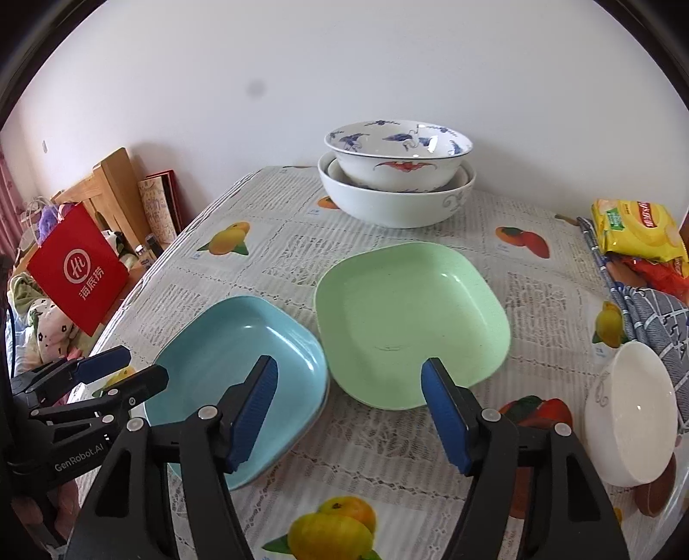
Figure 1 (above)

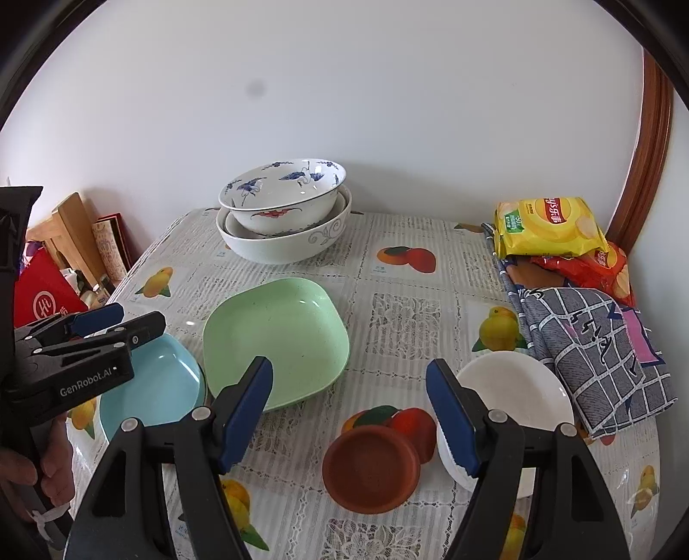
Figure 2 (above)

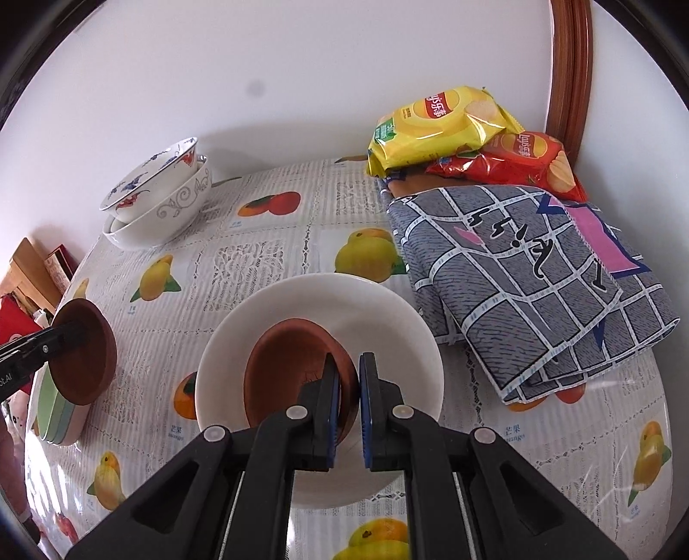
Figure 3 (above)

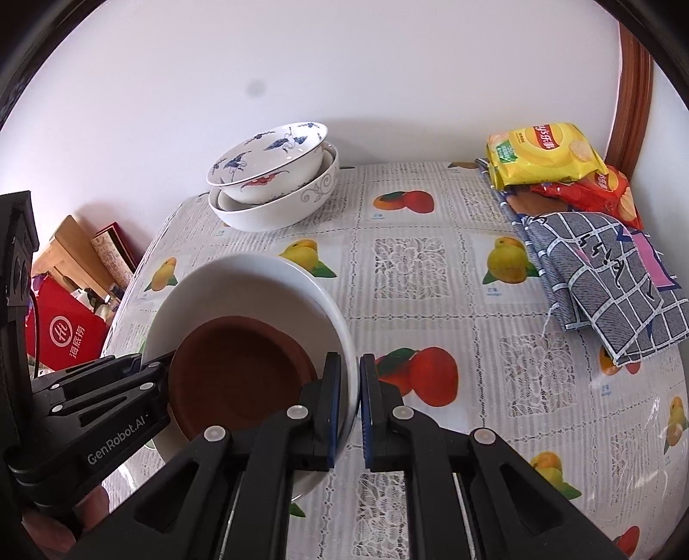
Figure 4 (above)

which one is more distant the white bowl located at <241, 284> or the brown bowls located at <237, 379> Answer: white bowl
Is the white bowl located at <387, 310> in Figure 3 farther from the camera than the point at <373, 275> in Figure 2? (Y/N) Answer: N
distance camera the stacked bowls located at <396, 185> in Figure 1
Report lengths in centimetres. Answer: 25.8
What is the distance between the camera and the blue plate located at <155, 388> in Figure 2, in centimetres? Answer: 22.2
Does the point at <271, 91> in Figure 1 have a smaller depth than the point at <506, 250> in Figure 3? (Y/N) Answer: N
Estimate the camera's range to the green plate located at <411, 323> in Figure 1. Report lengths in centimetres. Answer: 22.4
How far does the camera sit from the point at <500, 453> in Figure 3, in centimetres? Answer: 5.3
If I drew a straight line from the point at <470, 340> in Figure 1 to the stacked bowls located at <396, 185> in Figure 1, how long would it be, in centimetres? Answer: 16.9
